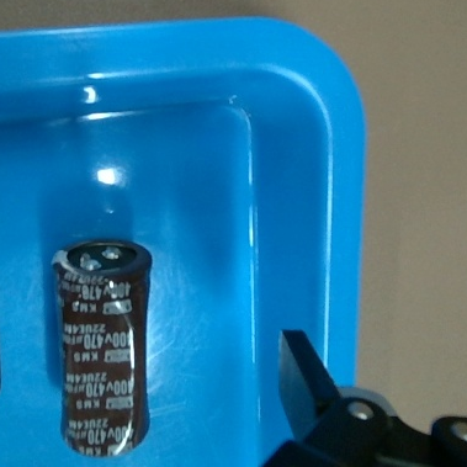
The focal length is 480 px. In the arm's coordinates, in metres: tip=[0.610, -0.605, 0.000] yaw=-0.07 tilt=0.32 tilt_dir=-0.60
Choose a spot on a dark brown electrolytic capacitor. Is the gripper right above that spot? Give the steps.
Dark brown electrolytic capacitor: pixel (100, 344)
Going straight down, the gripper lands at: (139, 357)
Offset right in the image ≈ -0.015 m
Offset up in the image ≈ 0.021 m
Image right, in the arm's axes = (cos(yaw), sin(yaw)) = (cos(-0.07), sin(-0.07)) = (0.998, -0.070)
Image up, in the arm's axes = (-sin(yaw), cos(yaw)) = (0.070, 0.998)
Move = offset right * image right + offset up * image up = -0.015 * (0.998, -0.070) + 0.021 * (0.070, 0.998) = (-0.013, 0.022) m
Goal = tip + move = (0.610, -0.605) + (-0.013, 0.022) = (0.597, -0.583) m
Distance to move = sqrt((-0.013)^2 + 0.022^2) = 0.026 m
Lined up (within 0.02 m)? 0.026 >= 0.02, so no
